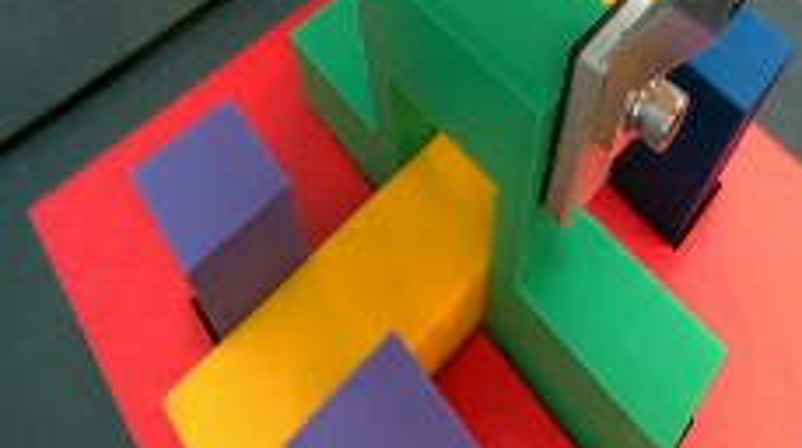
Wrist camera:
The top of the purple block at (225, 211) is 0.109 metres above the tabletop.
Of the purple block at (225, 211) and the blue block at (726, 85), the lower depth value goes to the purple block.
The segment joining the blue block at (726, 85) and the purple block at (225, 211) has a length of 0.139 metres.
